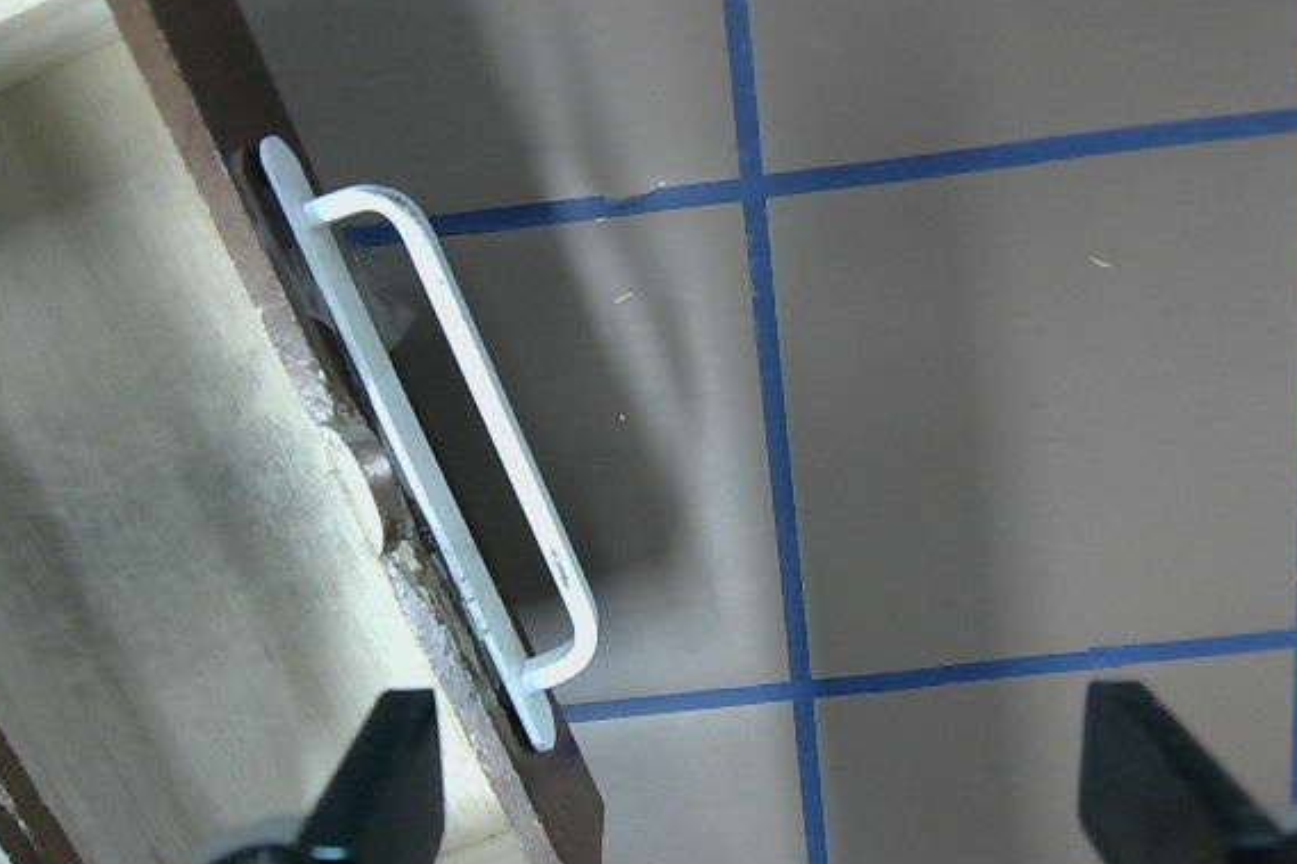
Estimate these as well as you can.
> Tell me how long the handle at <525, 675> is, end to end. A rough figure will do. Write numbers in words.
Sixteen centimetres
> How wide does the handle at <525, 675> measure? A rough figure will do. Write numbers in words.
Four centimetres
